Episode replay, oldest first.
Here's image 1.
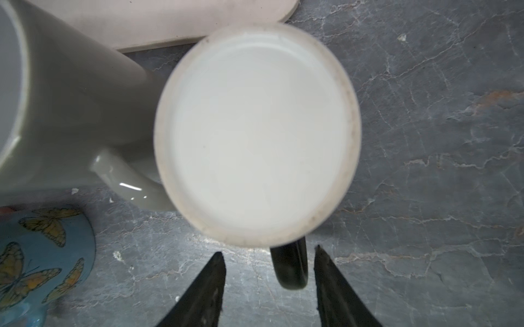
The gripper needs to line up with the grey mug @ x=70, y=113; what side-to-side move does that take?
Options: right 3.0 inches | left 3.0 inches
left 3.0 inches
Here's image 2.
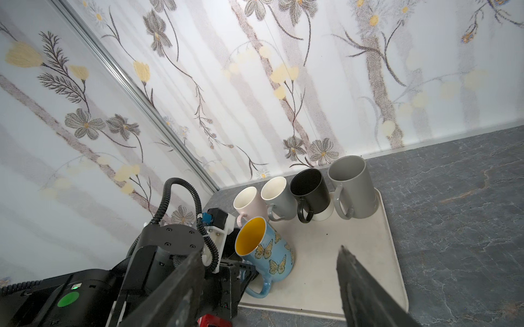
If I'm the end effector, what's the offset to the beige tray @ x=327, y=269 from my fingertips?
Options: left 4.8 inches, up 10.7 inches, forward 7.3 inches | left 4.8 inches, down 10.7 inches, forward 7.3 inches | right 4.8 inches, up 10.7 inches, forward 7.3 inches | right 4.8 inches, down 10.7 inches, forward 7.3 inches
right 4.8 inches, down 10.7 inches, forward 7.3 inches
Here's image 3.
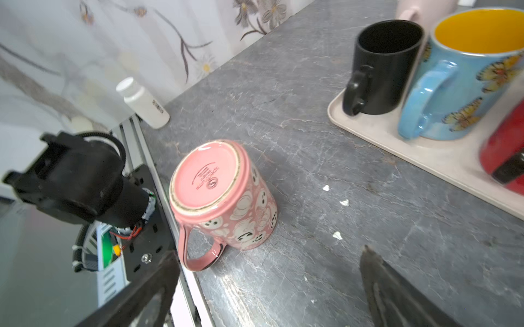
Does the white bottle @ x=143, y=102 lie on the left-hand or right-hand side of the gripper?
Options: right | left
left
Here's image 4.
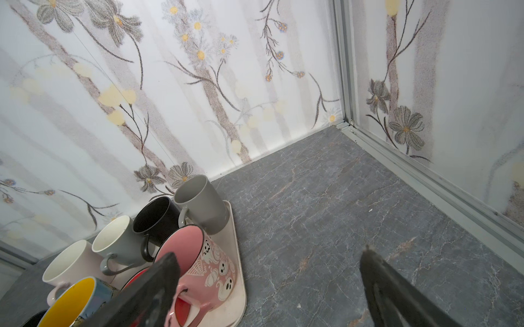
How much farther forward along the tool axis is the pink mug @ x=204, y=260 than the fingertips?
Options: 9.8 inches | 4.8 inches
4.8 inches
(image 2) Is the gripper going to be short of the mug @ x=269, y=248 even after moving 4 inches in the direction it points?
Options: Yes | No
Yes
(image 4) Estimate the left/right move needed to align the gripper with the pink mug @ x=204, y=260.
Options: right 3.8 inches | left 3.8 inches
left 3.8 inches
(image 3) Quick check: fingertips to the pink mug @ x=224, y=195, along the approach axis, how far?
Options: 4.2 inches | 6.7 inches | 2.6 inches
2.6 inches
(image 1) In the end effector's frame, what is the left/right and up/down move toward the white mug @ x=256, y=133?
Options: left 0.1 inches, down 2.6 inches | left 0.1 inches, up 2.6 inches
left 0.1 inches, up 2.6 inches
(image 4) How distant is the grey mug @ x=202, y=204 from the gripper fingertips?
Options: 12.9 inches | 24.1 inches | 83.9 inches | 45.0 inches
12.9 inches
